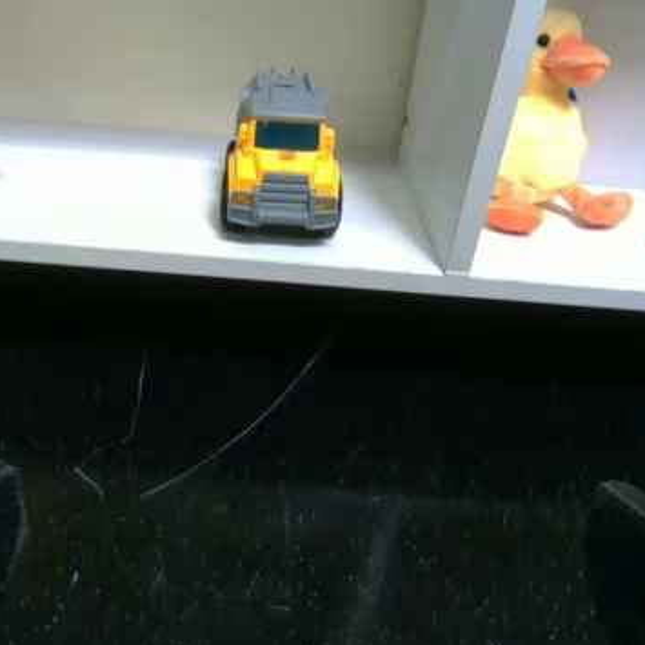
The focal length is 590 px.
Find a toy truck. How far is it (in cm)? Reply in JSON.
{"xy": [282, 171], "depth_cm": 28.1}
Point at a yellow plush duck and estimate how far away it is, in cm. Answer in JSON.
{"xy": [545, 151], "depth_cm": 34.2}
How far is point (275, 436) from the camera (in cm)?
32.1
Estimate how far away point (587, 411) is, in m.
0.355
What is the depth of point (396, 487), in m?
0.297
